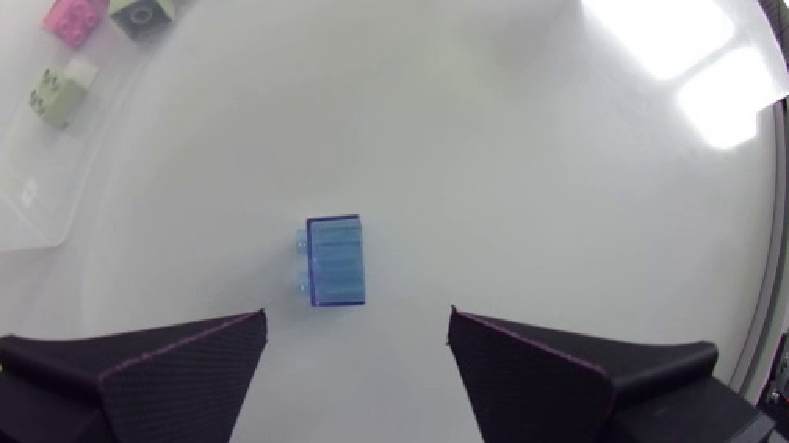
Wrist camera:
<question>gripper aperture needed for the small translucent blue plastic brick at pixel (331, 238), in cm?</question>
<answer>About 1.9 cm across.</answer>
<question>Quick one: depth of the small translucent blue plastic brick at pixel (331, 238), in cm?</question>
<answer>12.7 cm.</answer>
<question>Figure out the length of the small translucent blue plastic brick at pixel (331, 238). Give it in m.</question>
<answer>It's about 0.032 m long.</answer>
